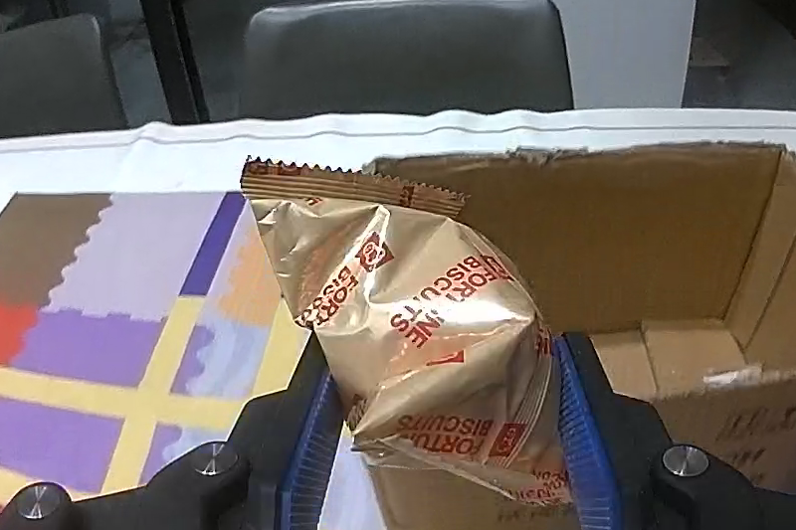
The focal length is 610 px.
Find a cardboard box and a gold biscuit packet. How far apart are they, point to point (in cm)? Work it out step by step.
Cardboard box: pixel (734, 297), depth ≈ 36.9 cm
Gold biscuit packet: pixel (431, 329), depth ≈ 9.7 cm
Offset across the image ≈ 19.8 cm
Depth offset = 36.9 - 9.7 = 27.2 cm
Straight-line distance = √(offset across the image² + depth offset²) = √(19.8² + 27.2²) = 33.6 cm
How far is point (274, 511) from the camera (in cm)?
6.7
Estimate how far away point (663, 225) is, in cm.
33.1
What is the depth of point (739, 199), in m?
0.322
